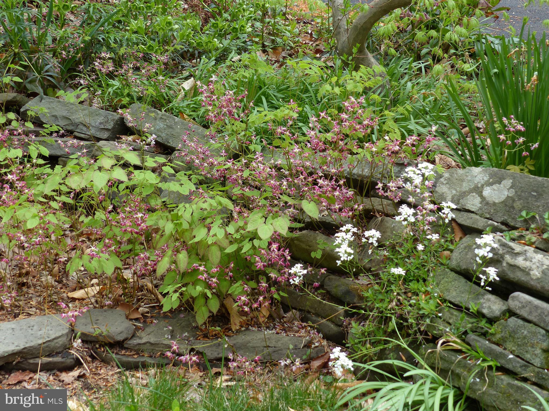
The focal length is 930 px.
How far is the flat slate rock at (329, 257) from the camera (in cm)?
258.5
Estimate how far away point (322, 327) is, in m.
2.508
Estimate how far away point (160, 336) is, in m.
2.740
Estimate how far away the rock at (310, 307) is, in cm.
288.0
